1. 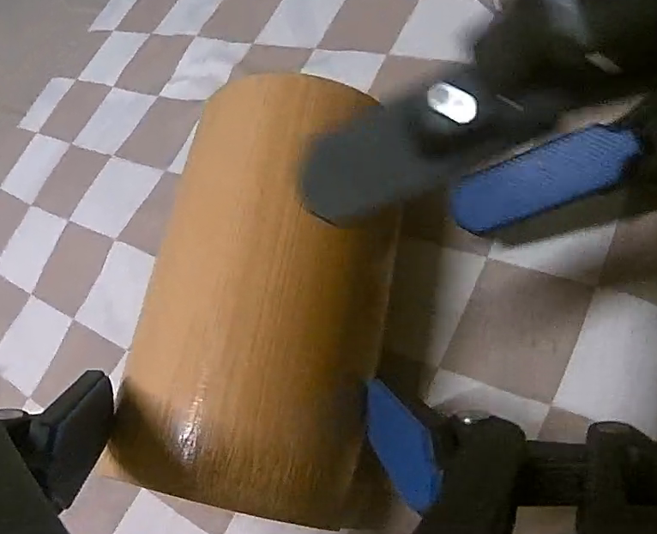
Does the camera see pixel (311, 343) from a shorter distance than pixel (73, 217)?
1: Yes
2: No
1: Yes
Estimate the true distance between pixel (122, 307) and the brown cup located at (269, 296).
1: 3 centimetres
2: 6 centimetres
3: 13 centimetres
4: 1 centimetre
3: 13 centimetres
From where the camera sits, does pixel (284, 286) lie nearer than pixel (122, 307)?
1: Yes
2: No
1: Yes
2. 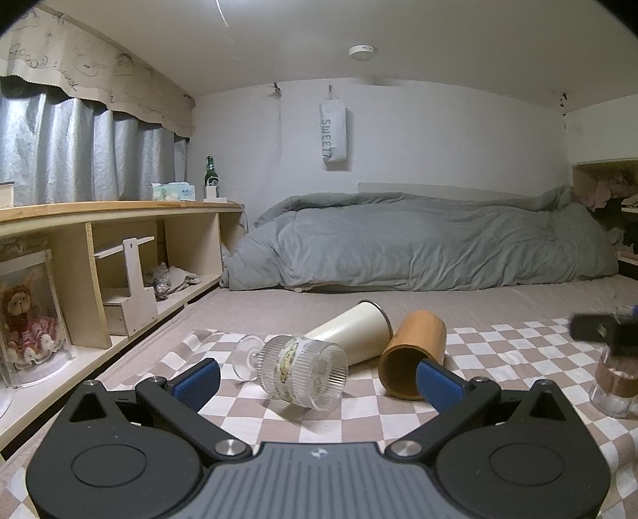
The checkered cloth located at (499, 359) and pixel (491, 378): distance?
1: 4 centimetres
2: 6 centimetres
2: 6 centimetres
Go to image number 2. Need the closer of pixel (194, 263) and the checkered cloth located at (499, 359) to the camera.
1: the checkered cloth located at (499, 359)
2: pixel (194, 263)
1: the checkered cloth located at (499, 359)
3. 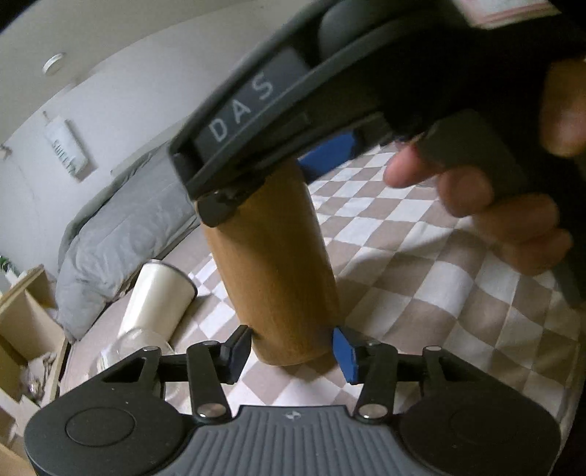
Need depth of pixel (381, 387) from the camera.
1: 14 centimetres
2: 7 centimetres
2: 7 centimetres
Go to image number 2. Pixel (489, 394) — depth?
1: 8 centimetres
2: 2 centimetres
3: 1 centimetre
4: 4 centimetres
1: 8 centimetres
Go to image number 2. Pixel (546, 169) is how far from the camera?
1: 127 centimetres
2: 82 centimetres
1: 127 centimetres
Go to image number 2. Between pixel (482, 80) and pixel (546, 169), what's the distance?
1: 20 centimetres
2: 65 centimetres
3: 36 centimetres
2: 65 centimetres
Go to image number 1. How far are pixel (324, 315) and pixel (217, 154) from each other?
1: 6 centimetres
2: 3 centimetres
1: 6 centimetres
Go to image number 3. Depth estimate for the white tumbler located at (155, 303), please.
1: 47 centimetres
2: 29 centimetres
2: 29 centimetres
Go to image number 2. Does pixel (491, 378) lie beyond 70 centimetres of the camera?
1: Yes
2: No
2: No
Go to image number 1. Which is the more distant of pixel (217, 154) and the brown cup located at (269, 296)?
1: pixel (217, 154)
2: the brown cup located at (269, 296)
1: pixel (217, 154)
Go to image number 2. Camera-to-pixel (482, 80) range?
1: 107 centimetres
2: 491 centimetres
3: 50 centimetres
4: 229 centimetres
1: 107 centimetres
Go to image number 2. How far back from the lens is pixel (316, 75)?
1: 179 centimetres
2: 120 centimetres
2: 120 centimetres
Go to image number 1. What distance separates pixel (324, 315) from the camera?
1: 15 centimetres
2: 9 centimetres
1: 15 centimetres
